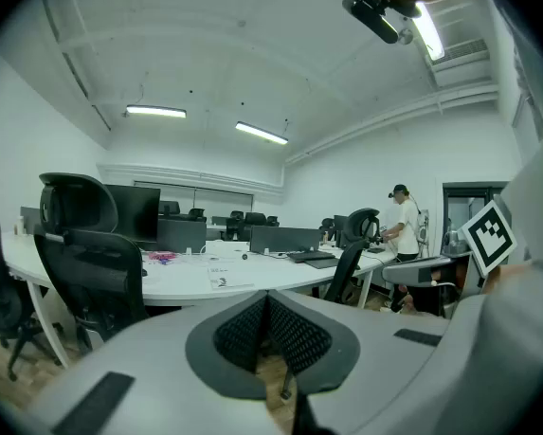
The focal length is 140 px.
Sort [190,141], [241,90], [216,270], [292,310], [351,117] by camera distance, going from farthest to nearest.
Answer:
[190,141] → [351,117] → [241,90] → [216,270] → [292,310]

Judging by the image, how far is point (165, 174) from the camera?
2.986m

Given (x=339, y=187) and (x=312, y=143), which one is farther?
(x=312, y=143)

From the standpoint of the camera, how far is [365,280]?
1.206 metres

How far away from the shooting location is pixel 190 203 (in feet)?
12.213

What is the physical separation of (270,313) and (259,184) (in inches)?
159.55

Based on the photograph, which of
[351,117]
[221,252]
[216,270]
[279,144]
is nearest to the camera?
[216,270]

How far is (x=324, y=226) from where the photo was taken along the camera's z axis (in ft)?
8.457

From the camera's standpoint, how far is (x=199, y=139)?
10.687ft

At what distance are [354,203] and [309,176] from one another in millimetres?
1496

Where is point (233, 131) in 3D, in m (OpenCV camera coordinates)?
(-0.968, -2.254, 3.340)

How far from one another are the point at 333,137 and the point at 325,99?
2.620 ft

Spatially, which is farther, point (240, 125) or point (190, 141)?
point (190, 141)

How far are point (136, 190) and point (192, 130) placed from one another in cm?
346.5

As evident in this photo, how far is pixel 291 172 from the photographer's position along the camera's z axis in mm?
4286

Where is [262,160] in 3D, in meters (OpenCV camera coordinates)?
(-0.274, -1.693, 4.088)

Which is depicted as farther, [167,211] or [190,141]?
[190,141]

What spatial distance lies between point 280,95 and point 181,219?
2.796 meters

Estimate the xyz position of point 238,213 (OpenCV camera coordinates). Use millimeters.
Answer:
(-799, -93, 3389)

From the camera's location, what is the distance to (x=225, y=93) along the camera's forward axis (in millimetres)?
2225

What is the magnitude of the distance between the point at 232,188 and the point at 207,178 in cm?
77.8

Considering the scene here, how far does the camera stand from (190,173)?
3159mm

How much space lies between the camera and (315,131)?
3209 millimetres
